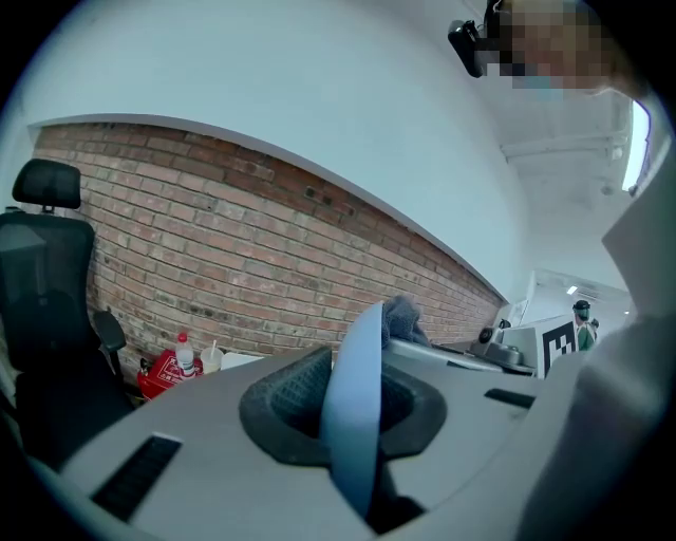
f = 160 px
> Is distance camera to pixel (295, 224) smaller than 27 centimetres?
No
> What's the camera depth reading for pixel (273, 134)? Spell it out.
Thirty-nine centimetres
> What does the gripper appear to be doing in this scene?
Holding a thin, pale-blue object
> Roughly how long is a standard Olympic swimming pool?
50 metres
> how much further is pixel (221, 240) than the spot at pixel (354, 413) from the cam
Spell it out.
Forty-six centimetres
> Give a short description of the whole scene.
A fisheye view shows dark gripper jaws around a thin pale-blue object in a room with a brick wall beneath a white upper wall. A black office chair stands on the left, near a red item with a bottle and a cup. Assorted items sit on the right, and part of a person with a blurred-out face shows at the top right.
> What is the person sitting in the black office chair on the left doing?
Nobody is sitting in the black office chair; it is empty.
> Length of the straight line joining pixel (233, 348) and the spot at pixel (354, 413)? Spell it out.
Eighty centimetres
